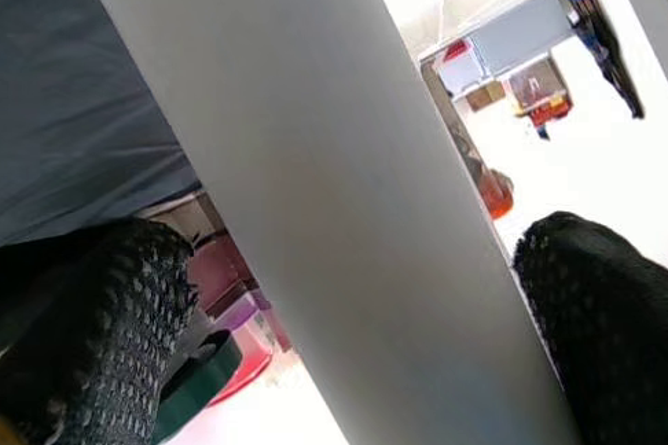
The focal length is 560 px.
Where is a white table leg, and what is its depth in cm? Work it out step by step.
Position in the image: (316, 180)
Edges: (247, 262), (448, 137)
Apparent size = sqrt((448 - 247)^2 + (262 - 137)^2) = 237 px
True size ≈ 3.6 cm
Depth = focal length * true size / apparent size = 560 * 3.6 / 237 = 8.5 cm
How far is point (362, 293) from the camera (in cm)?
8.0
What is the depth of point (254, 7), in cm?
8.0
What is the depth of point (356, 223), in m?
0.079
